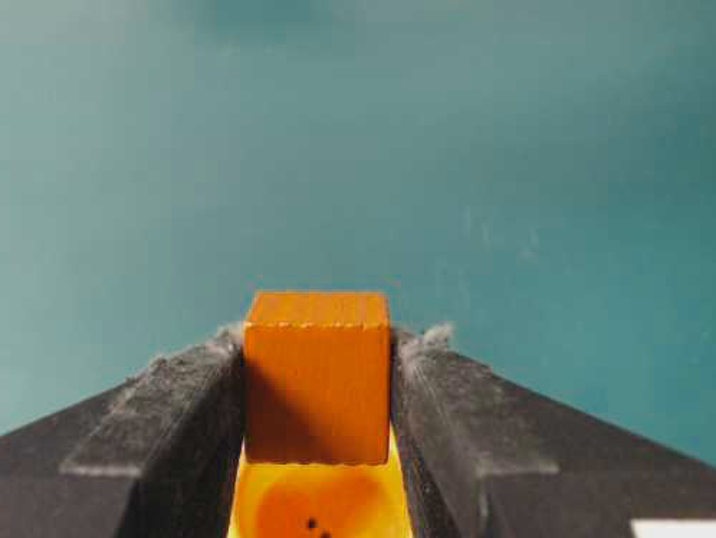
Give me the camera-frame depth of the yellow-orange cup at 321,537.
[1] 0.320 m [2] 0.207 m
[1]
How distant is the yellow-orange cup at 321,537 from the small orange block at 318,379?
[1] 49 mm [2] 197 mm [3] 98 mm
[2]
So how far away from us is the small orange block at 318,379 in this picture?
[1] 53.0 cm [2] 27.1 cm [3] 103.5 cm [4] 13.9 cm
[4]
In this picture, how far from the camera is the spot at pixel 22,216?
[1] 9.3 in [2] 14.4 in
[2]
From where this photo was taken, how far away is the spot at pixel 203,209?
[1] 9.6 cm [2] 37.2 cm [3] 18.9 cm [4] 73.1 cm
[2]
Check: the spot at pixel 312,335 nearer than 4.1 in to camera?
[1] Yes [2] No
[2]
